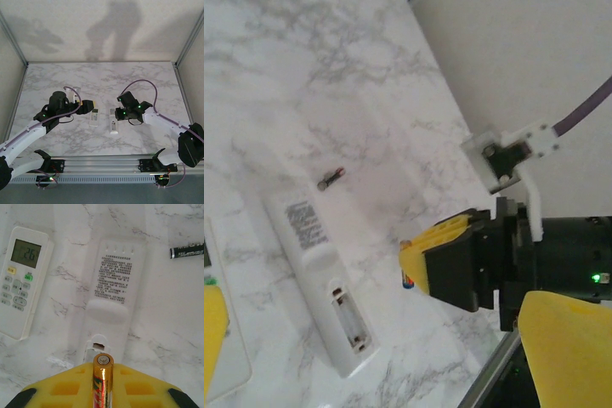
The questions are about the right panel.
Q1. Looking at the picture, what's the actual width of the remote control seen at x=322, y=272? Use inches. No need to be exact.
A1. about 2 in

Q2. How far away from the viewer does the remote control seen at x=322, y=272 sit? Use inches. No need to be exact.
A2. about 12 in

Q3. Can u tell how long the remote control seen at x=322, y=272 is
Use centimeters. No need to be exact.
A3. about 18 cm

